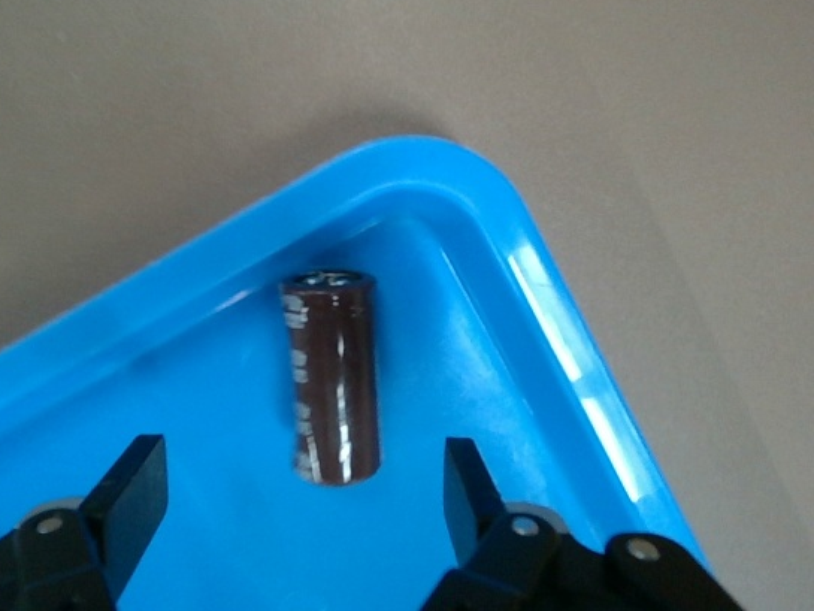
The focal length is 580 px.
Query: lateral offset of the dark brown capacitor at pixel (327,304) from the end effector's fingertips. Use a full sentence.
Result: Centering the tool tip on the dark brown capacitor calls for a sideways translation of 0.7 centimeters to the right.
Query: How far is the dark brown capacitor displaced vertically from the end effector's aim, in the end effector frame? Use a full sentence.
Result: The up/down offset of the dark brown capacitor from the tool axis, in the gripper frame, is 4.9 centimeters up.
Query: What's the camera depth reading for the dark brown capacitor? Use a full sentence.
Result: Relative to the camera, the dark brown capacitor sits at a depth of 16.3 centimeters.
